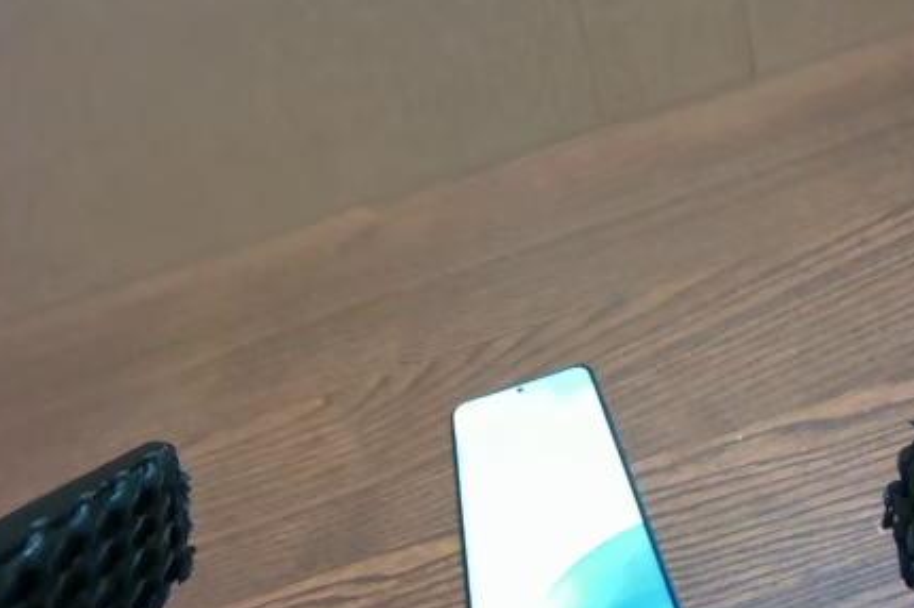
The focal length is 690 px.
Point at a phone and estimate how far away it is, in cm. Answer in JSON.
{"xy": [555, 532], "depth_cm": 28.0}
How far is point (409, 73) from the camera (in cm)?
58.0
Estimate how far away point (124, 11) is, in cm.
51.9
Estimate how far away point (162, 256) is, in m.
0.61
